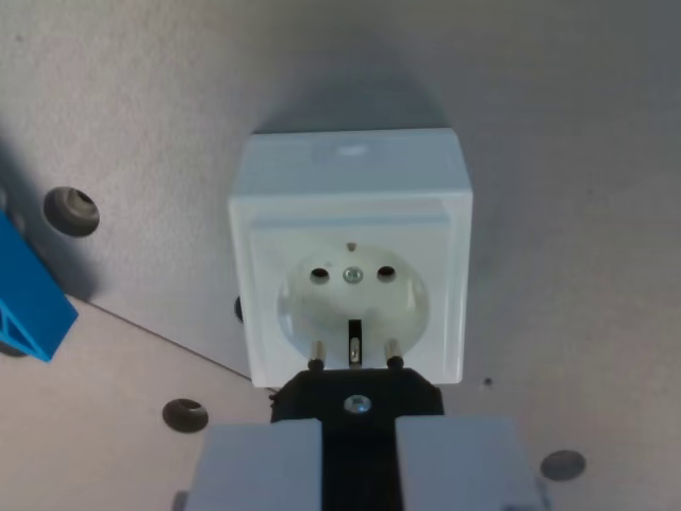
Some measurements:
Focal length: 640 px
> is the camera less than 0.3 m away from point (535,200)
yes
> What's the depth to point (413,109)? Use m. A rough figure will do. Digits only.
0.19
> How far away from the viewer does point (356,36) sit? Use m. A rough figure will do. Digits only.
0.18
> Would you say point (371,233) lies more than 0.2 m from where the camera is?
no
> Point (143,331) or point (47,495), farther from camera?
point (47,495)
